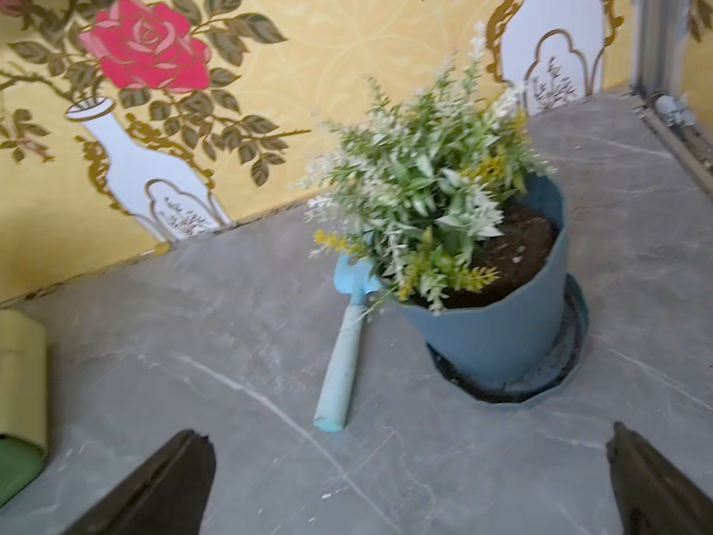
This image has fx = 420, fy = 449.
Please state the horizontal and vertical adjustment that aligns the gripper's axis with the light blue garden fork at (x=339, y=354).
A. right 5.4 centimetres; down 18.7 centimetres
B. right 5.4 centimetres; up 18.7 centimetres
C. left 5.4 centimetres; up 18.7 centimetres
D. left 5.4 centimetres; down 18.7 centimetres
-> D
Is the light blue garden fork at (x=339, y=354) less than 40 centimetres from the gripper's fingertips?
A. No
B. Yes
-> B
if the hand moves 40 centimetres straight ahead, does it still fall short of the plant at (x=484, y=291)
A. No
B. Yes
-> A
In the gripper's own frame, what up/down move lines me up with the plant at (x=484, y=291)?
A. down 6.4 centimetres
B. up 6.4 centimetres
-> A
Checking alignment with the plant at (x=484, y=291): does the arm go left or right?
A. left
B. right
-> B
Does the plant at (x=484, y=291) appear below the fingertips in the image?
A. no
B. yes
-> A
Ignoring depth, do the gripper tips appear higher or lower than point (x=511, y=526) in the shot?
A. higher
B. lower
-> A
